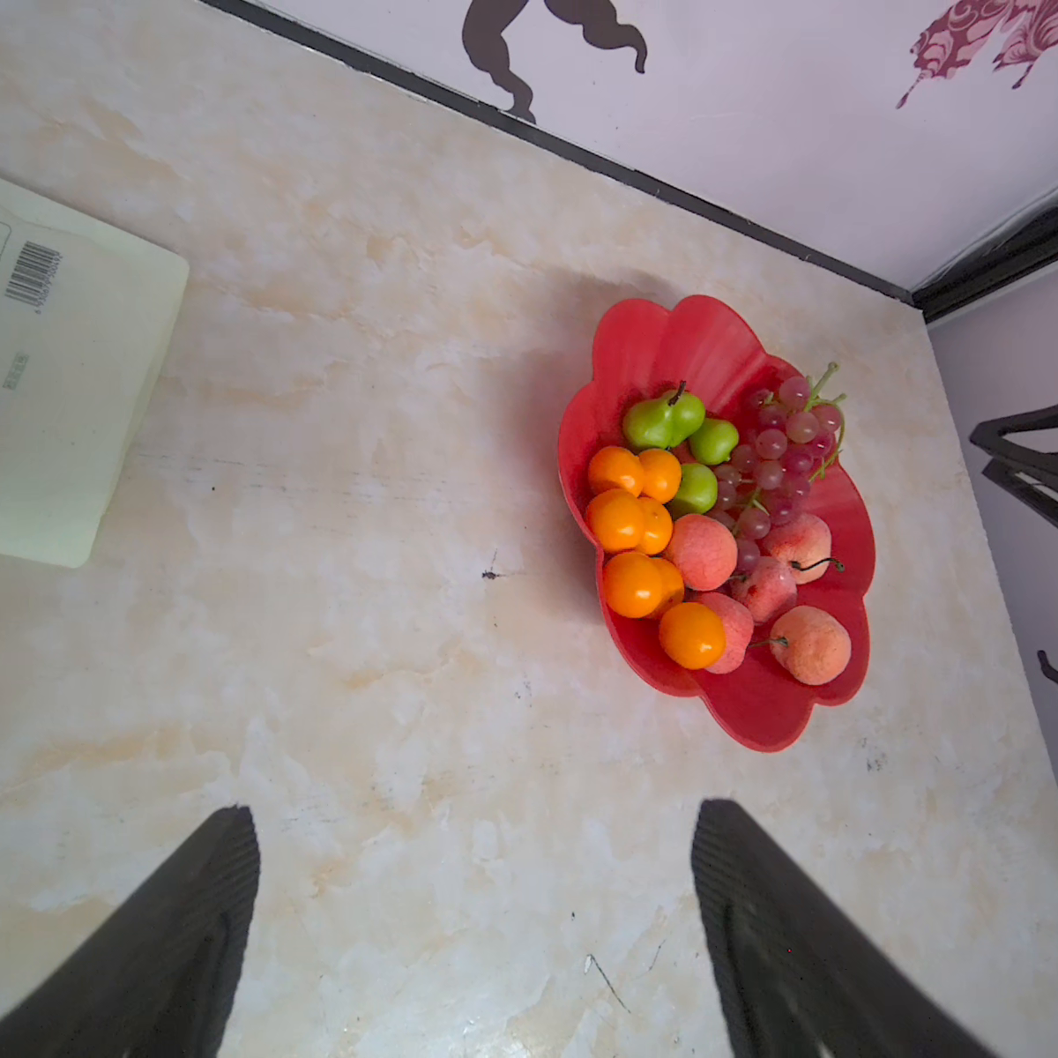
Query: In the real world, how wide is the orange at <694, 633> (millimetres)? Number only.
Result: 34
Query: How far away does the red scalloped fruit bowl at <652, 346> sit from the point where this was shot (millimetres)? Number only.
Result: 377
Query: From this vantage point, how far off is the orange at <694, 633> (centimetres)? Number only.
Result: 30.8
